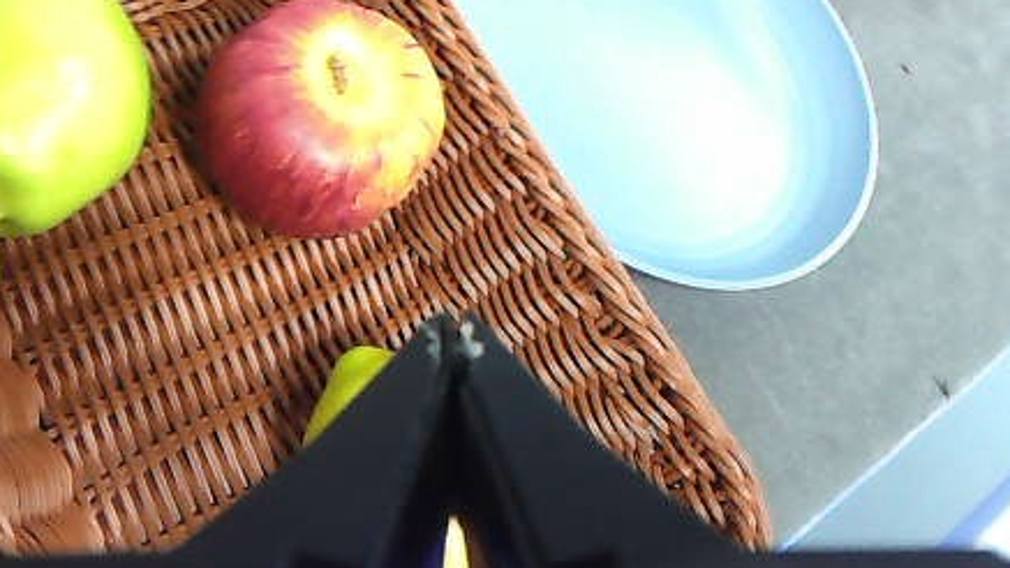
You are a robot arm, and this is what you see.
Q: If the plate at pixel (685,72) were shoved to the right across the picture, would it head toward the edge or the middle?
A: The edge
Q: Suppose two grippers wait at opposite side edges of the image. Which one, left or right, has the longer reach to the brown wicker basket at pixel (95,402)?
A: Right
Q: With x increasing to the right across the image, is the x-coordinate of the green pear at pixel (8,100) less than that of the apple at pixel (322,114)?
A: Yes
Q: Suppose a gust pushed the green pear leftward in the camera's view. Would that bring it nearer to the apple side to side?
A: No
